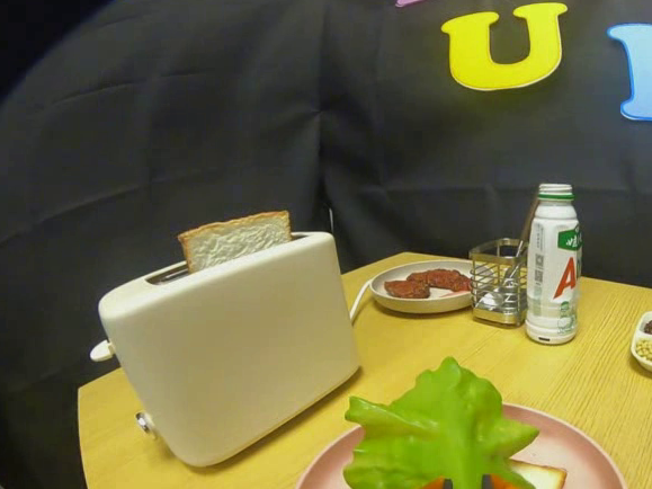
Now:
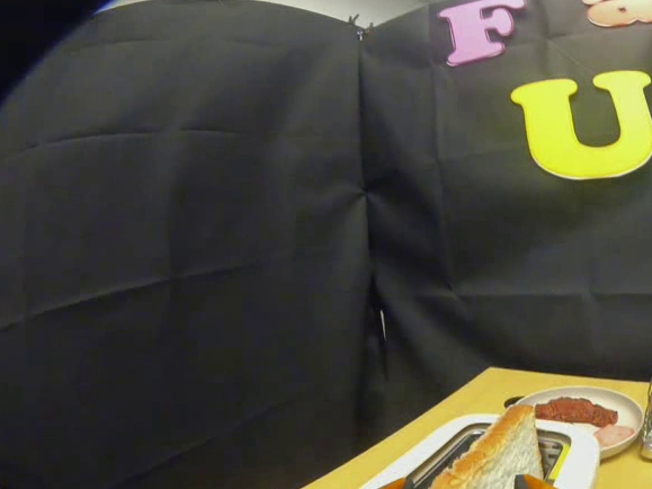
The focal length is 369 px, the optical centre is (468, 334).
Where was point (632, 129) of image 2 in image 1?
[541, 48]
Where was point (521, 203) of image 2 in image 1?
[443, 113]
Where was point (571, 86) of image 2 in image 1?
[493, 16]
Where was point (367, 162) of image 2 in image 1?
[324, 87]
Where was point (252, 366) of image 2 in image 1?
hidden
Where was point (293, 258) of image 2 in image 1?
[248, 166]
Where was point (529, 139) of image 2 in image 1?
[451, 60]
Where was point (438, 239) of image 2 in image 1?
[373, 146]
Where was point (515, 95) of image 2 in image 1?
[445, 26]
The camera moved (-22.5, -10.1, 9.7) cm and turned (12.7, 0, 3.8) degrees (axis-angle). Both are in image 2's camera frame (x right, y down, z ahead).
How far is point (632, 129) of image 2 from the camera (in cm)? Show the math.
In image 1: (541, 48)
Lens distortion: too large to triangulate
Estimated depth ~ 63.0 cm
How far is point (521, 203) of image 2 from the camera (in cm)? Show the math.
In image 1: (443, 113)
Lens distortion: too large to triangulate
Estimated depth ~ 78.7 cm
